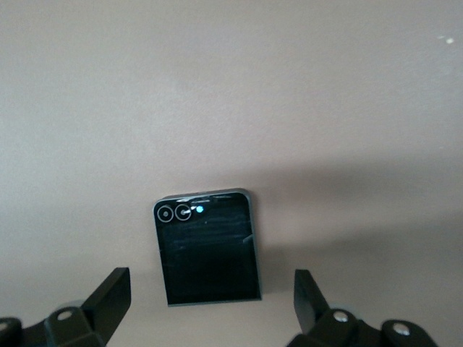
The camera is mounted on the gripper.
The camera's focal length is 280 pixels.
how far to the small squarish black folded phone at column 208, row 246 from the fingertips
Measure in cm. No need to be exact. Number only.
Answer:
5
